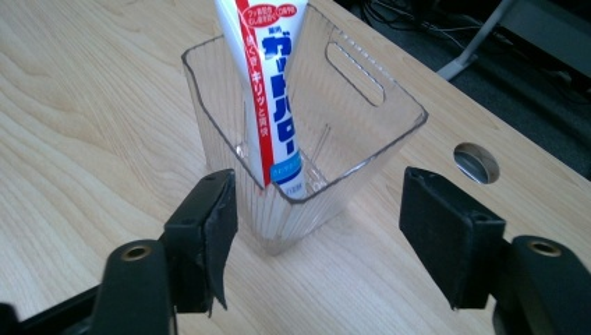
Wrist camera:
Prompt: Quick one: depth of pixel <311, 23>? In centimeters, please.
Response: 19

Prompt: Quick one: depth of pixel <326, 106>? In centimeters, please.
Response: 22

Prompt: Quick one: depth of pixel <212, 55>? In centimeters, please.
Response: 17

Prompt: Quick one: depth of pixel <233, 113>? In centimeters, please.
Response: 22

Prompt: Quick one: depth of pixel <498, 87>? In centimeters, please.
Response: 151

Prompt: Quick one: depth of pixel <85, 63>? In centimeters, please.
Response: 28

